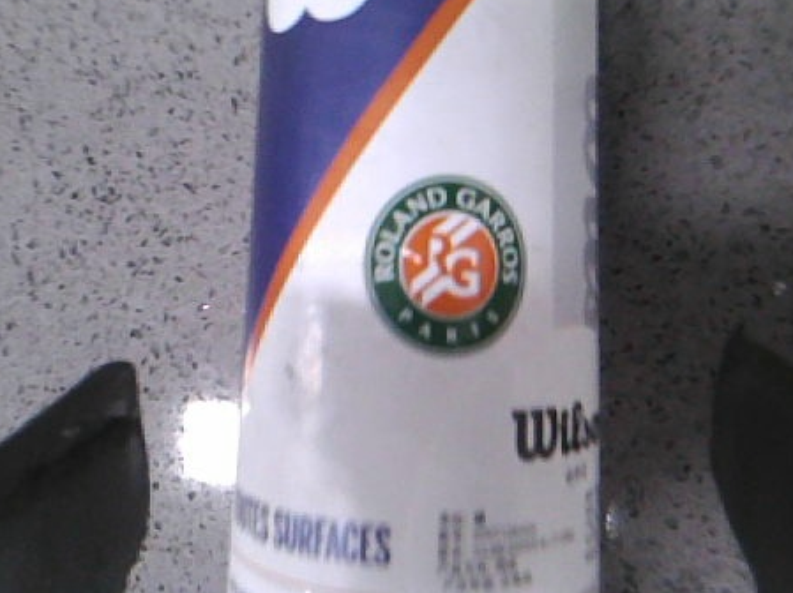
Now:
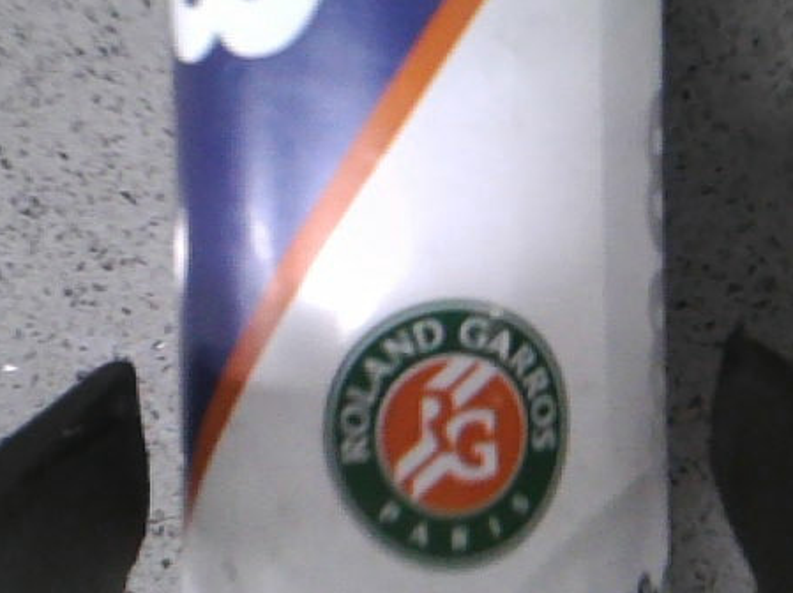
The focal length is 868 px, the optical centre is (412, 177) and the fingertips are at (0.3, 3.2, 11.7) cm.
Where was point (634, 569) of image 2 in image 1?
[571, 389]
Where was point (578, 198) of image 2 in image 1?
[537, 123]
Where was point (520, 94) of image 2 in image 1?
[501, 51]
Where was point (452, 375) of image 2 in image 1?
[451, 225]
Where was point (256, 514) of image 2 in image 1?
[313, 322]
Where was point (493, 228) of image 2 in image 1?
[481, 133]
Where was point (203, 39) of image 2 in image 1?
[293, 15]
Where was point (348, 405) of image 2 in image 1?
[381, 242]
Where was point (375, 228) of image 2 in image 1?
[404, 127]
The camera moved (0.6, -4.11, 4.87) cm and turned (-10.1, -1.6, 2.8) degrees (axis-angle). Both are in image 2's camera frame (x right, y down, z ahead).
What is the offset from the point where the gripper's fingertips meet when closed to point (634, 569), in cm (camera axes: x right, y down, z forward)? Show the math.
Match in image 1: (571, 389)
Lens distortion: small
Without the rotation = (571, 389) rotated by (10.1, 1.6, -2.8) degrees = (598, 224)
Disparity in y = 224 - 569 = -345 px
Pixels from centre = 224 - 177 = 47 px
Depth = (focal length * move down - pixels from centre * move ahead) / disparity = (868 * (-4.11) - 47 * 4.87) / (-345) = (-3567.48 - 228.89) / (-345) = -3796.37 / (-345) = 11.0 cm
Right of the camera = (x - centre x) * depth / focal length = (634 - 412) * 11.0 / 868 = 2.8 cm
Down from the camera = (y - centre y) * depth / focal length = (569 - 177) * 11.0 / 868 = 5.0 cm
Offset = (right, down, depth) - fingertips = (2.8, 5.0, 11.0) - (0.3, 3.2, 11.7) = (2.5, 1.8, -0.7) cm
Would the fingertips close on that exact spot? maybe
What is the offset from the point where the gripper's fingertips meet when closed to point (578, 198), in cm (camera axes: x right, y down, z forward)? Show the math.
Match in image 1: (537, 123)
Lens distortion: small
Without the rotation = (537, 123) rotated by (10.1, 1.6, -2.8) degrees = (559, -41)
Disparity in y = -41 - 198 = -239 px
Pixels from centre = -41 - 177 = -218 px
Depth = (focal length * move down - pixels from centre * move ahead) / disparity = (868 * (-4.11) - (-218) * 4.87) / (-239) = (-3567.48 - (-1061.66)) / (-239) = -2505.82 / (-239) = 10.5 cm
Right of the camera = (x - centre x) * depth / focal length = (578 - 412) * 10.5 / 868 = 2.0 cm
Down from the camera = (y - centre y) * depth / focal length = (198 - 177) * 10.5 / 868 = 0.3 cm
Offset = (right, down, depth) - fingertips = (2.0, 0.3, 10.5) - (0.3, 3.2, 11.7) = (1.7, -2.9, -1.2) cm
Would the fingertips close on that exact spot? no
